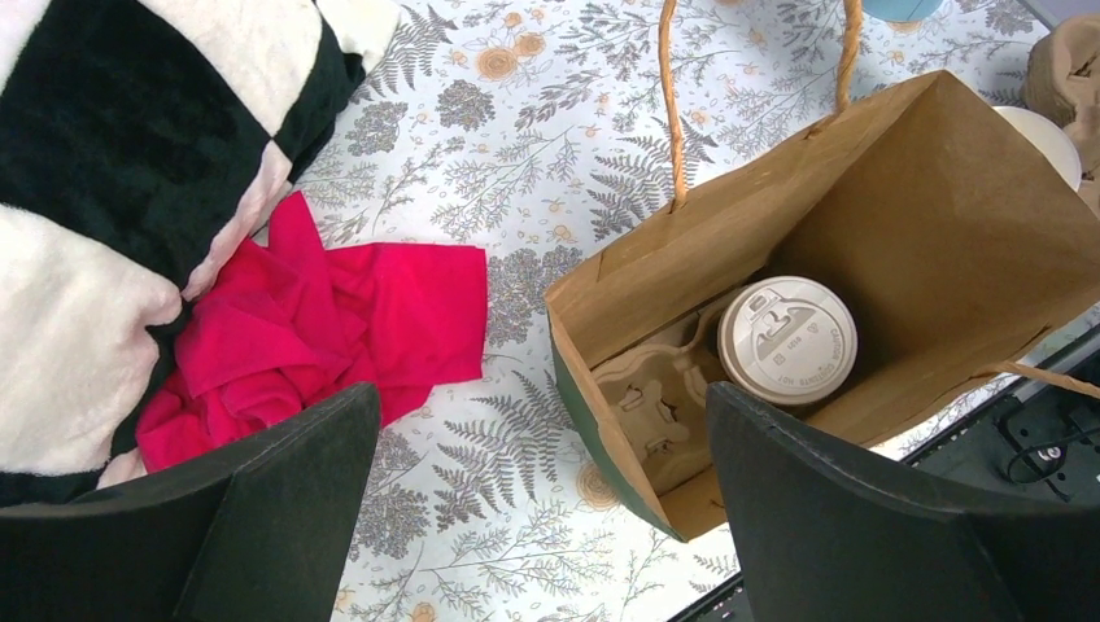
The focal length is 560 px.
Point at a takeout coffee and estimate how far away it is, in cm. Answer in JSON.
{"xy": [788, 340], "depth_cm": 37.2}
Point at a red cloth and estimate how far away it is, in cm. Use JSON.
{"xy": [337, 325], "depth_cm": 46.6}
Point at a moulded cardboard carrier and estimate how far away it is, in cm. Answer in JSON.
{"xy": [655, 403], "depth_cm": 44.5}
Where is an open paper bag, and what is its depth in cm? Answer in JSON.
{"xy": [934, 195], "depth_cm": 28.3}
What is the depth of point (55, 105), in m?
0.32
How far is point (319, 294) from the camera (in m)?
0.47
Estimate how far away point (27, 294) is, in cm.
31.9
